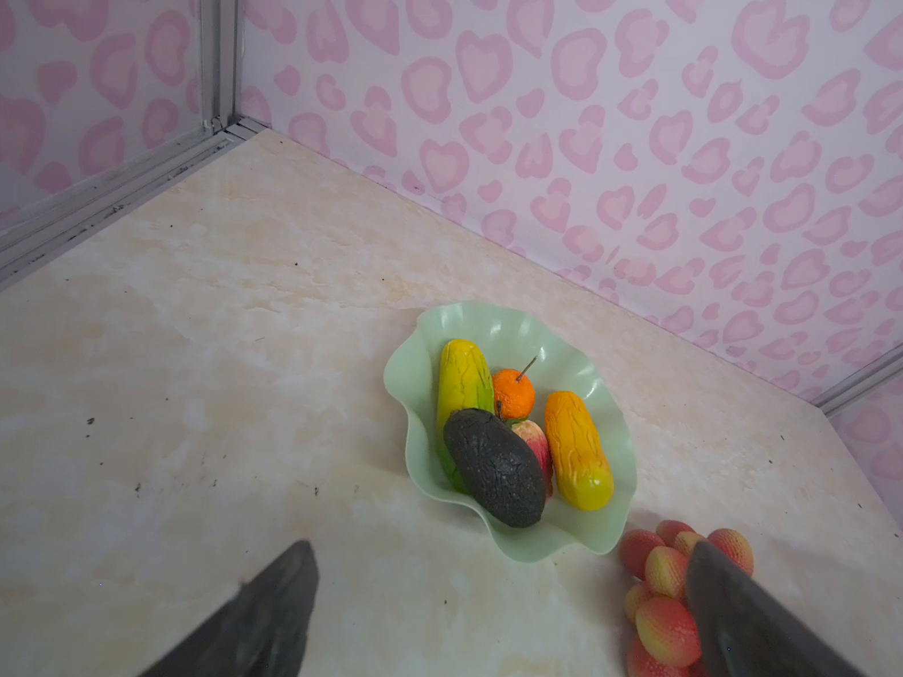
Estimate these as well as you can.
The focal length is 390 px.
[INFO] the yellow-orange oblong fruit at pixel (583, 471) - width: 4 centimetres
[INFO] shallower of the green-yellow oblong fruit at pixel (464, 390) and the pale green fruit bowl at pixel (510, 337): the green-yellow oblong fruit
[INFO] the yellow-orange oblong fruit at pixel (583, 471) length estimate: 10 centimetres
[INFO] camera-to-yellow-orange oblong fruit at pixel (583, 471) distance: 30 centimetres
